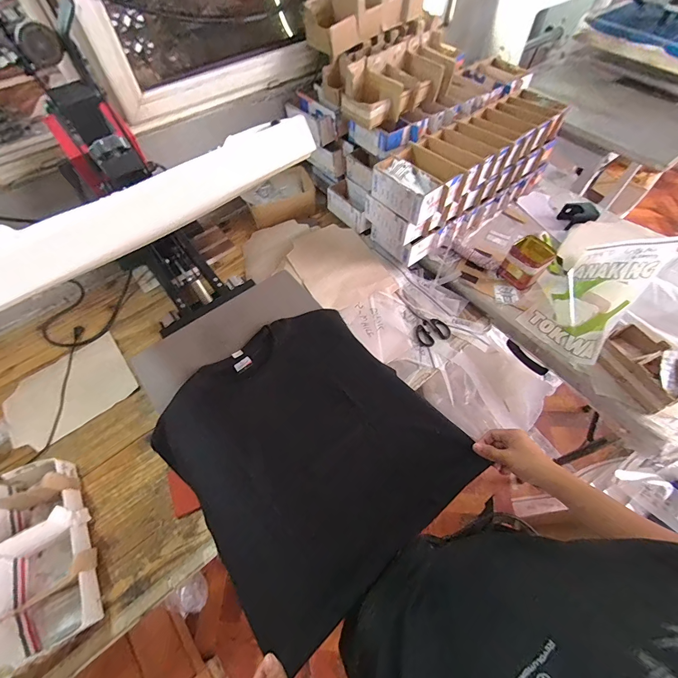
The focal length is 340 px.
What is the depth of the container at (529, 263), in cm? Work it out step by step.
Opposite edges: (546, 236), (507, 282)
True size ≈ 15.7 cm
Size in pixels = sqrt((546 - 507)^2 + (282 - 236)^2) = 60 px
Depth = focal length * true size / size in pixels = 340 * 15.7 / 60 = 89.0 cm
